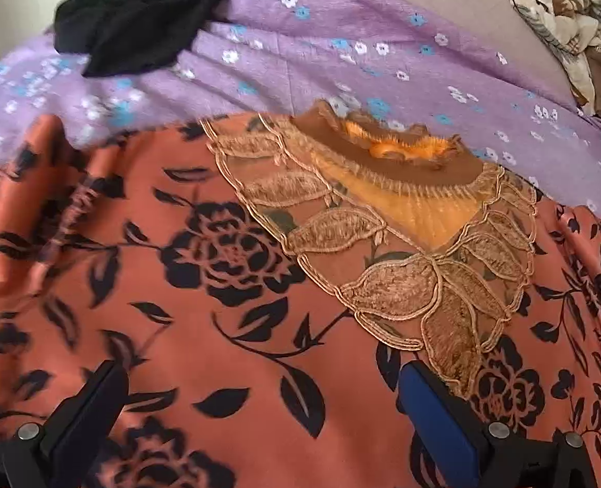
The purple flowered bedspread seen at [315, 45] — depth? Roughly is fine.
About 36 centimetres.
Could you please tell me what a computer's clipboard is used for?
It temporarily holds copied or cut content so that it can be pasted elsewhere.
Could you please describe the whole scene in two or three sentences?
A rust-orange garment with a dark floral print and an embroidered, leaf-patterned neckline is spread over a purple fabric dotted with small white and blue flowers. A crumpled black cloth lies at the upper left, and part of a pale patterned cloth shows at the upper right. Two dark gripper fingers reach in from the bottom of the view.
Would you say point [402, 321] is behind point [441, 89], depth-wise, from the camera's view?
No.
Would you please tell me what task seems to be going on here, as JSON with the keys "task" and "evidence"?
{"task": "handling a garment, possibly to fold or arrange it", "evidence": "two gripper fingers are positioned over a garment spread out on a flowered fabric"}
